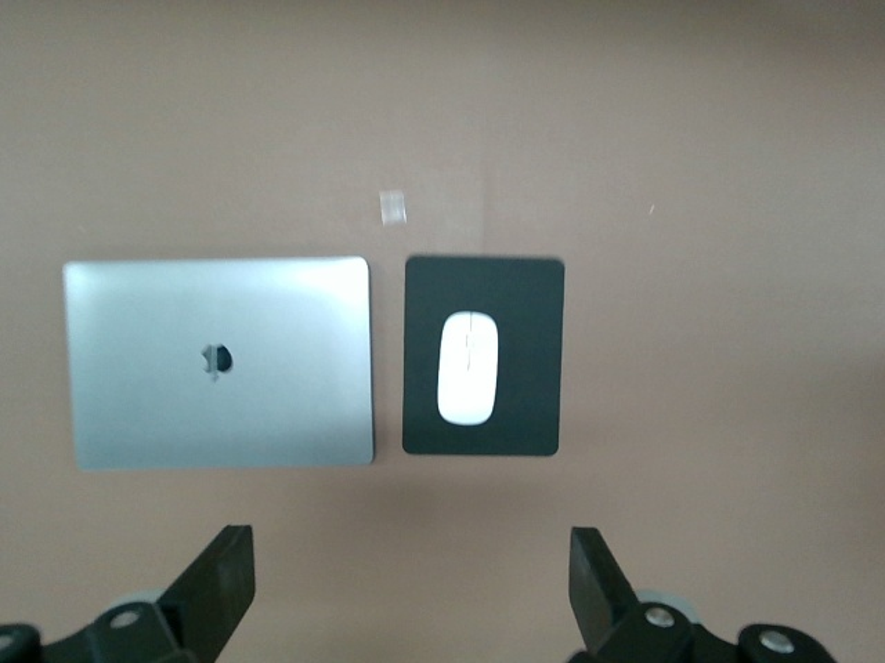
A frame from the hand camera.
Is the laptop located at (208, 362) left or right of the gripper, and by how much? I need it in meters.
0.233 to the left
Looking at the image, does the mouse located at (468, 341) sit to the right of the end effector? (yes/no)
Yes.
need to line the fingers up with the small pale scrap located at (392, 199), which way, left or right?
left
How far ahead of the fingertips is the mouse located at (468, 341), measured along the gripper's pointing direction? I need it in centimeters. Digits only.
39.3
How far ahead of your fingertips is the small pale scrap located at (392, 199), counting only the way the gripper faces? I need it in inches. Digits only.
15.5
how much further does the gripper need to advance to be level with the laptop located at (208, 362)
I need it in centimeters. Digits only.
38.0
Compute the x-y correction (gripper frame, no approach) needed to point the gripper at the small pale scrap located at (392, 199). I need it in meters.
0.046 to the left, 0.168 up
